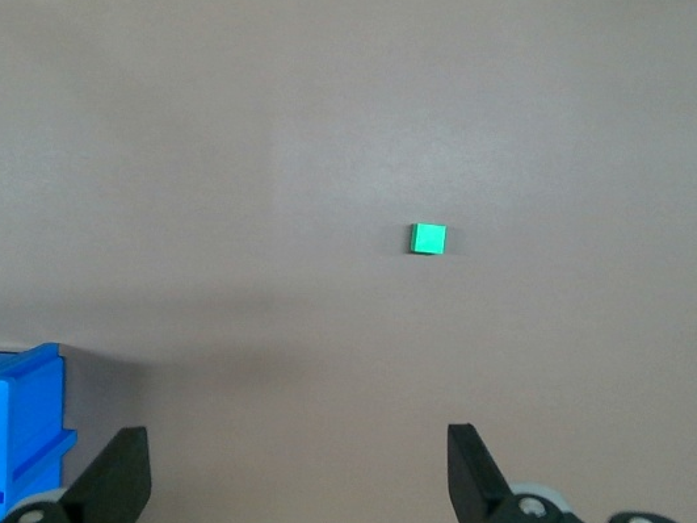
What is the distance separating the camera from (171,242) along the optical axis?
653 mm

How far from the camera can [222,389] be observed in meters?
0.670

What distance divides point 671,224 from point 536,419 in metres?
0.312

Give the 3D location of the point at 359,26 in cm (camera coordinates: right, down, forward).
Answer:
(1.3, -29.9, 63.9)

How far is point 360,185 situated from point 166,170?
252 millimetres

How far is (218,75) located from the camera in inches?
25.11

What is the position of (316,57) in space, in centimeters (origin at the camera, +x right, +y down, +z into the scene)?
(-4.0, -26.1, 64.0)

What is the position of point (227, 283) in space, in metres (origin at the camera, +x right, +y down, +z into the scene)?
(-0.158, 0.028, 0.659)

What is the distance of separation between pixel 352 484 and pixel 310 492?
0.188ft

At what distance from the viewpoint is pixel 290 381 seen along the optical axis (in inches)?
26.44

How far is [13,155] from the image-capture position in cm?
63.8

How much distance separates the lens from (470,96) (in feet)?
2.132

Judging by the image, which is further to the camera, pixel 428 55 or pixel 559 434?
pixel 559 434

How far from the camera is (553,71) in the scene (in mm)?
651

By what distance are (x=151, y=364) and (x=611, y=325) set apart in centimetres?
60.7

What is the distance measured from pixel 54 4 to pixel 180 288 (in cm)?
39.8

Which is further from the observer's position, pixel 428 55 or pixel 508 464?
pixel 508 464

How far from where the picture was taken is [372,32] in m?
0.640

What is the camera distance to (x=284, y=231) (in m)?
0.656

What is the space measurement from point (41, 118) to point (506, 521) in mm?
723
